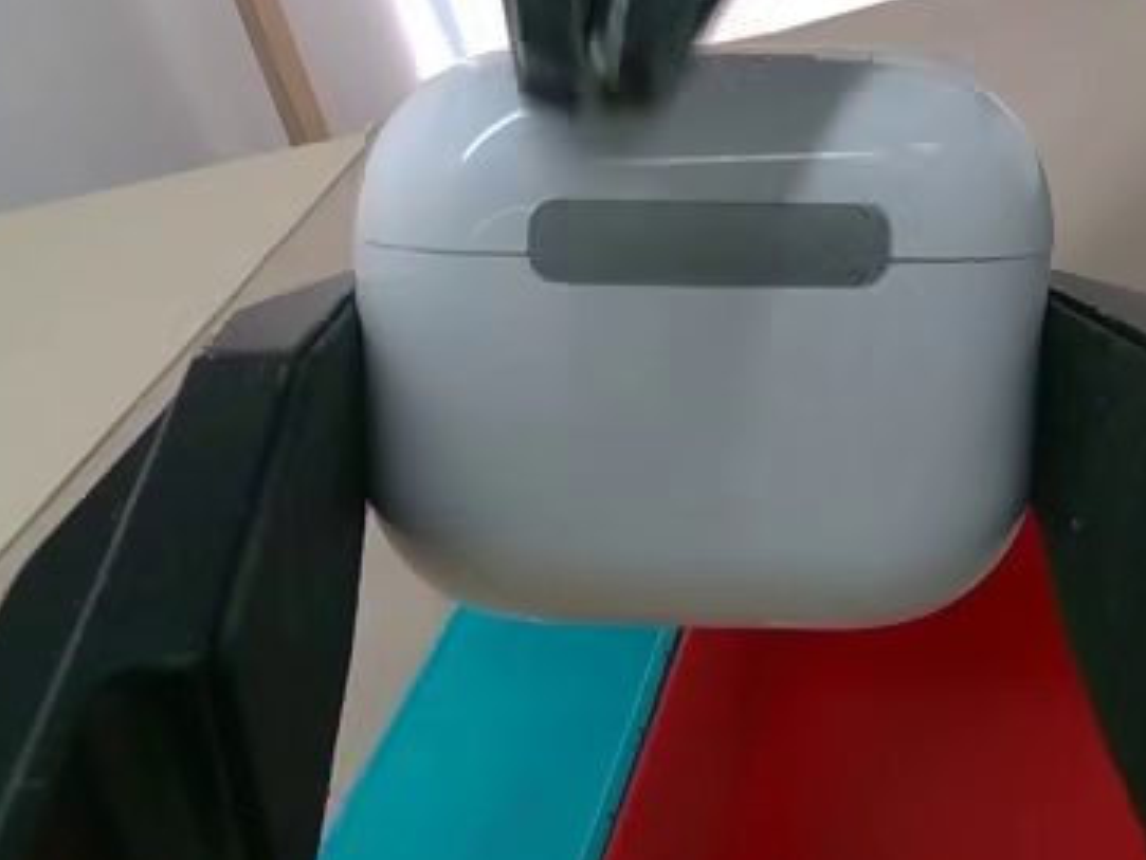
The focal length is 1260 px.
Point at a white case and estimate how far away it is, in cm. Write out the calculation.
Pixel: (699, 347)
Edge pixels: (366, 339), (1036, 339)
Span in pixels = 1036 - 366 = 670 px
True span ≈ 4.7 cm
Distance from the camera = focal length · true span / span in pixels = 1260 · 4.7 / 670 = 8.8 cm
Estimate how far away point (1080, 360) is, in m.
0.086
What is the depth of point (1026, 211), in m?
0.085
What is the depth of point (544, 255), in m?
0.086
